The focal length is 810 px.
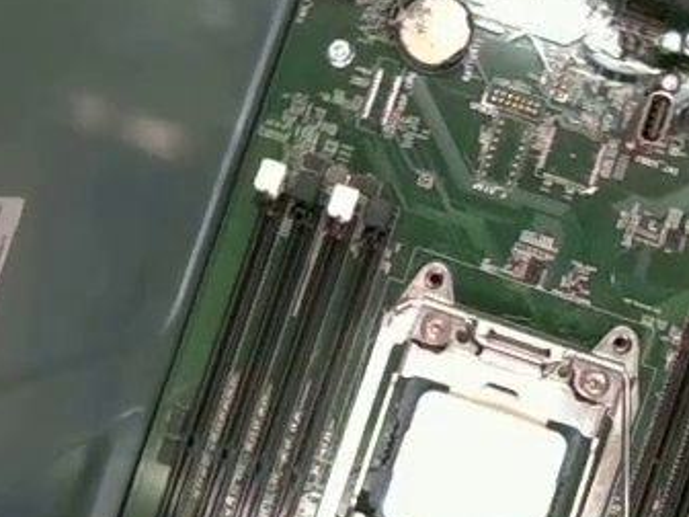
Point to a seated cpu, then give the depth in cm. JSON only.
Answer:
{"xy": [468, 466], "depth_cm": 22.1}

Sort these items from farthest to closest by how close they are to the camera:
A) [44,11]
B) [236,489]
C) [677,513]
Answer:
[236,489], [677,513], [44,11]

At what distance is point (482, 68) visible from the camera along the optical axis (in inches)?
8.93

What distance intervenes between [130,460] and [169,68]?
12.1 cm

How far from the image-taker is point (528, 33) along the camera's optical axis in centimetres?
22.5

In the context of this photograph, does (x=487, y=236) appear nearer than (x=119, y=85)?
No

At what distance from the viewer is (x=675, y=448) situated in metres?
0.22

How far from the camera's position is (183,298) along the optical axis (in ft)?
0.77

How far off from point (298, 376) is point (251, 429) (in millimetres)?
21

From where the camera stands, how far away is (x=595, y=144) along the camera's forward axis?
0.731 ft

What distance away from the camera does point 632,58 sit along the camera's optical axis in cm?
22.1

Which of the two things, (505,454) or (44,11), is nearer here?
(44,11)

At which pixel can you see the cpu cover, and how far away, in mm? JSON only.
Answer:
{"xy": [509, 343], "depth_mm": 221}

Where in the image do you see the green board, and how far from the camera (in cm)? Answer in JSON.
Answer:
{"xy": [571, 197], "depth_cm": 22.4}

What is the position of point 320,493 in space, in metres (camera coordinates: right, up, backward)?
(-0.006, -0.066, -0.234)

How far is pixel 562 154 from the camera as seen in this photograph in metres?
0.22

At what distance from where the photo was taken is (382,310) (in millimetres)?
230

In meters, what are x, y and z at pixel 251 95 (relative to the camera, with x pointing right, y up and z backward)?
(-0.025, 0.045, -0.229)

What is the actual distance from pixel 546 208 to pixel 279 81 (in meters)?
0.09

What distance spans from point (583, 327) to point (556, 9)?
9.1 cm
